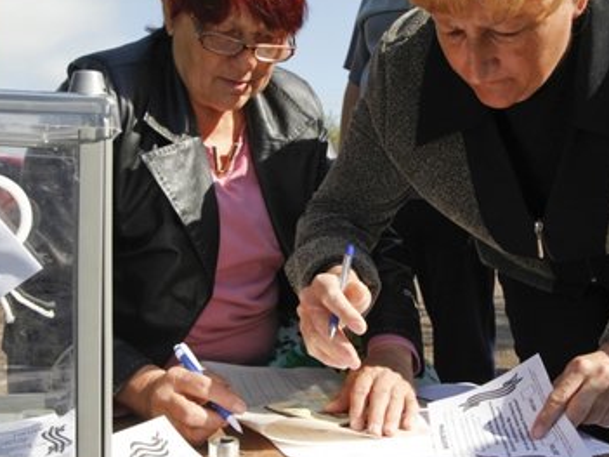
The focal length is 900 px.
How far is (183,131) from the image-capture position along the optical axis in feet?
6.00

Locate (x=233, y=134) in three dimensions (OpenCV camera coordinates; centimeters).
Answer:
(-16, -21, 199)

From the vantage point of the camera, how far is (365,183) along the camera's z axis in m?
1.78

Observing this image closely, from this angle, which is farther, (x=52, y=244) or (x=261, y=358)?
(x=261, y=358)

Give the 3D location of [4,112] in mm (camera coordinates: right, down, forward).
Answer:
(-321, -124, 938)

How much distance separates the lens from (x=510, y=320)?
2.07 m

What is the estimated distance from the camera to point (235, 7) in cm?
178

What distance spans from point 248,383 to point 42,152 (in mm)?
823

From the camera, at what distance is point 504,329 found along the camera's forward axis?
640 cm

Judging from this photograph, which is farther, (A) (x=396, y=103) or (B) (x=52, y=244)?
(A) (x=396, y=103)

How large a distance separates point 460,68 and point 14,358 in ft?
2.86

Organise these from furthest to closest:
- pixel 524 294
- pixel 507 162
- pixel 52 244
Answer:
pixel 524 294, pixel 507 162, pixel 52 244

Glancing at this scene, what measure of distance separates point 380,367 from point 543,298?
1.65 ft

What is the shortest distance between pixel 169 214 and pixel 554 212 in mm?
716

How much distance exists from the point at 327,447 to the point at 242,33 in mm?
874

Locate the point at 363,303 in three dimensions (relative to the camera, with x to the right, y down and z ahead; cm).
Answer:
(10, 12, 153)

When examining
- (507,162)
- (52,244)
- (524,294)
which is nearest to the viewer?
(52,244)

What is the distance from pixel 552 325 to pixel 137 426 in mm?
979

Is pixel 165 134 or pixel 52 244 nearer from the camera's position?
pixel 52 244

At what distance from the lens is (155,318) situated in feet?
5.76

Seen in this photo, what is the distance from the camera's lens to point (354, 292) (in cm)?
153

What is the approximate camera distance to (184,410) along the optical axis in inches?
53.4

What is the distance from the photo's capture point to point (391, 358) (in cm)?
165
